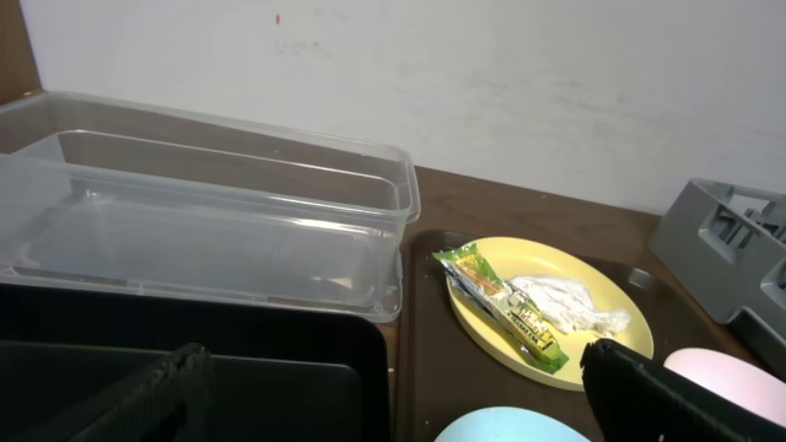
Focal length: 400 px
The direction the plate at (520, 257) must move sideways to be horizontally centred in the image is left.
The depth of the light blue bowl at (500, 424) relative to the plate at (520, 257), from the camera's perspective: closer.
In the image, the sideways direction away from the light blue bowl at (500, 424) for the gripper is left.
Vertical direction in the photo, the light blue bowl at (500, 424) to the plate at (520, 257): up.
